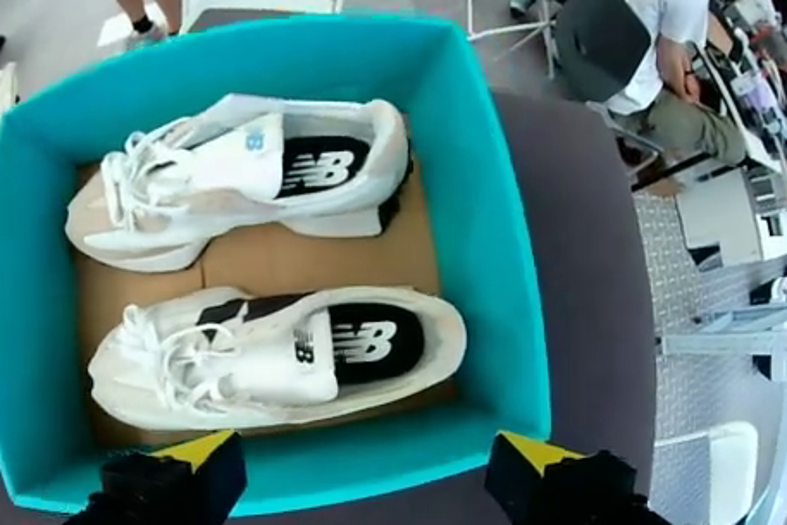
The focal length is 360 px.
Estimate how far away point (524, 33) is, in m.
1.22
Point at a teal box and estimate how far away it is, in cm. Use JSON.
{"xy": [410, 62], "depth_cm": 24.8}
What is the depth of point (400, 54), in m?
0.24
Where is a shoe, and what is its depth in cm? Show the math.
Location: (216, 358)
Endpoints: (277, 296), (277, 424)
Size in the image = 424 - 296 = 128 px
Real size ≈ 7.9 cm
Depth = focal length · real size / size in the image = 360 · 7.9 / 128 = 22.2 cm
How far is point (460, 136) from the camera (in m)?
0.24
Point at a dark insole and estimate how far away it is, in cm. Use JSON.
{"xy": [376, 336], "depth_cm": 26.8}
